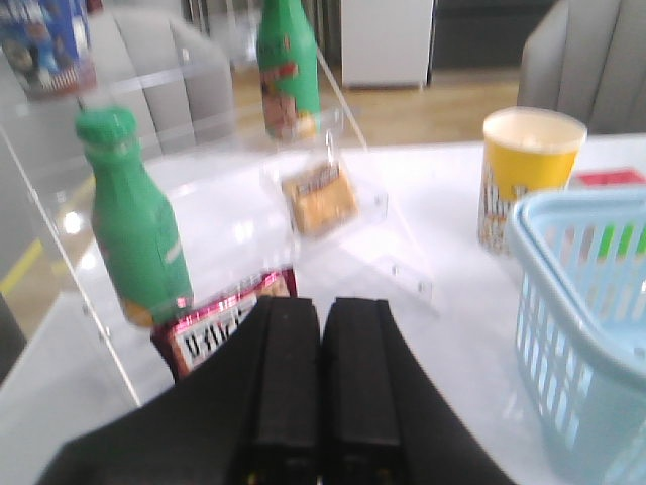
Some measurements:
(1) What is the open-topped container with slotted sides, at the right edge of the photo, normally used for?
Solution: It is normally used for holding or carrying loose items.
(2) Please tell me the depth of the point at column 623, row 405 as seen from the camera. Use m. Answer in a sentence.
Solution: From where the picture was taken, the point at column 623, row 405 is about 0.341 meters away.
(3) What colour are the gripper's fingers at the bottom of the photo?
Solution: The gripper's fingers are black.
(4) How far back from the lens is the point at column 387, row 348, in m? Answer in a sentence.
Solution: The camera sees the point at column 387, row 348 at a depth of 0.095 meters.
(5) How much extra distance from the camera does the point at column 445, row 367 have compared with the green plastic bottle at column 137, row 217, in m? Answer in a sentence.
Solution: Relative to the green plastic bottle at column 137, row 217, the point at column 445, row 367 is further back by 0.139 meters.
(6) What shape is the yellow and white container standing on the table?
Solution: Round, like a cylinder
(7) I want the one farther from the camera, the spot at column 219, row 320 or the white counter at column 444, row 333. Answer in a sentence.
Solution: Of the spot at column 219, row 320 and the white counter at column 444, row 333, the one sitting further away is the white counter.
